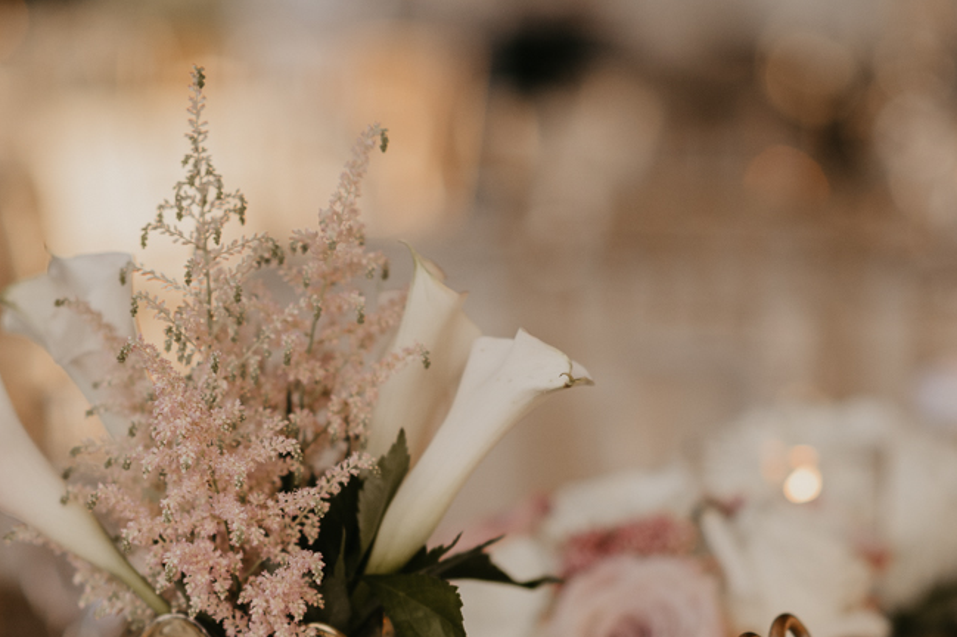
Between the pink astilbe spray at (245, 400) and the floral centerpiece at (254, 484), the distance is 26 millimetres.
